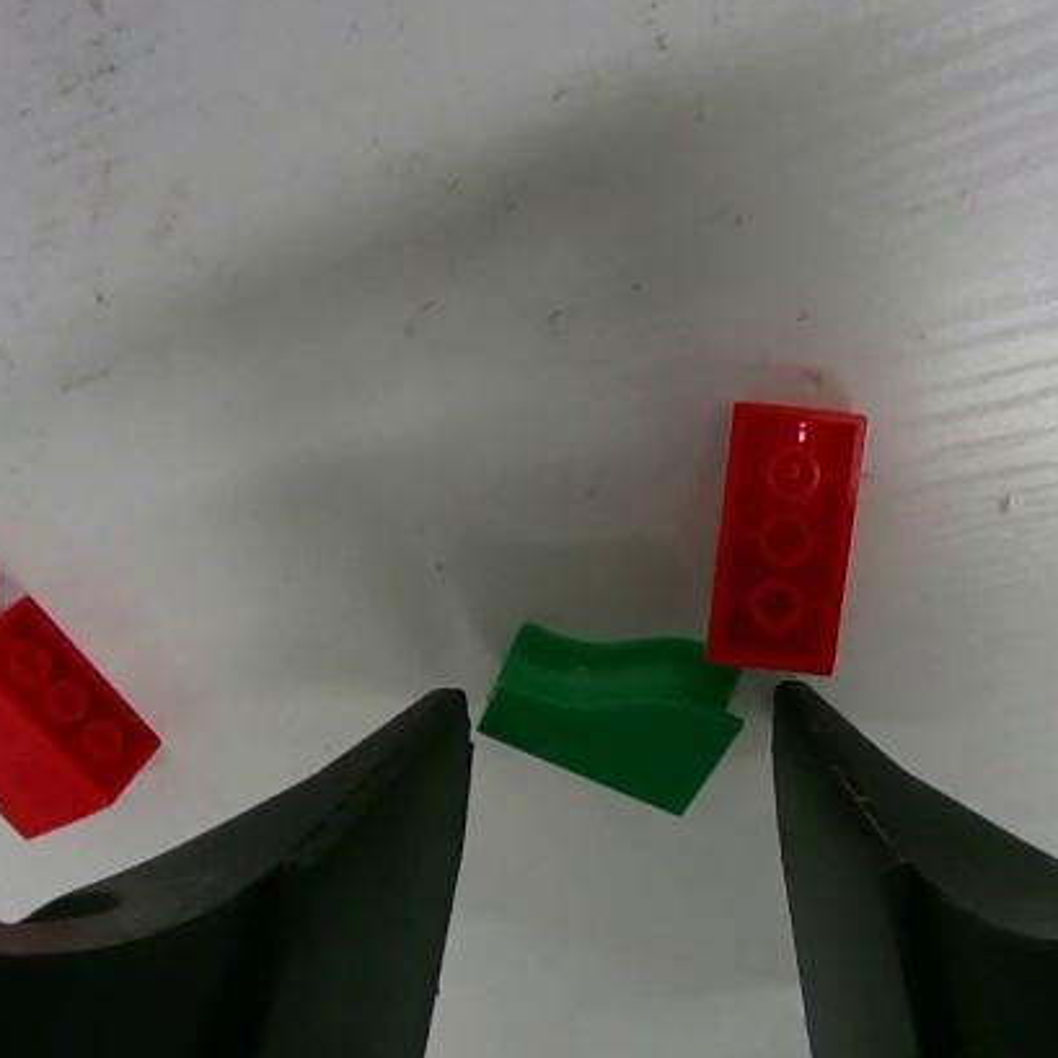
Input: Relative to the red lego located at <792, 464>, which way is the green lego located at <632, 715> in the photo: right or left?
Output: left
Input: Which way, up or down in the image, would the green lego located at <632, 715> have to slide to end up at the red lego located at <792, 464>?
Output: up
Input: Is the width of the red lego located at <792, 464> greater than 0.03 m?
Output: No.
